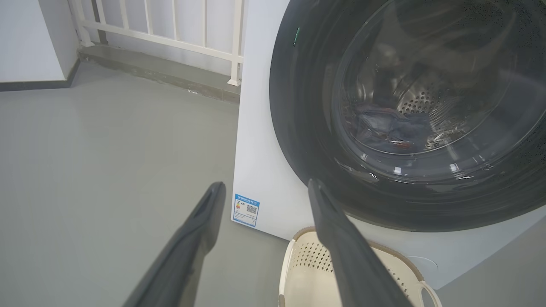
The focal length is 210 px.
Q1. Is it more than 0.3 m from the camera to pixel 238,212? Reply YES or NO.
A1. YES

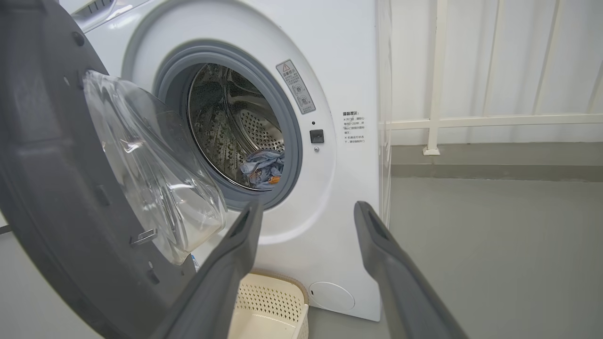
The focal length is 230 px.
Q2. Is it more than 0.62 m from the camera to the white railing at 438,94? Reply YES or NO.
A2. YES

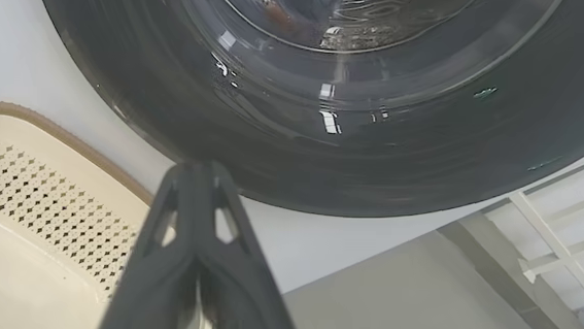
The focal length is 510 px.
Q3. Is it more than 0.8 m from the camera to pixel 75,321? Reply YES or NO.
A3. NO

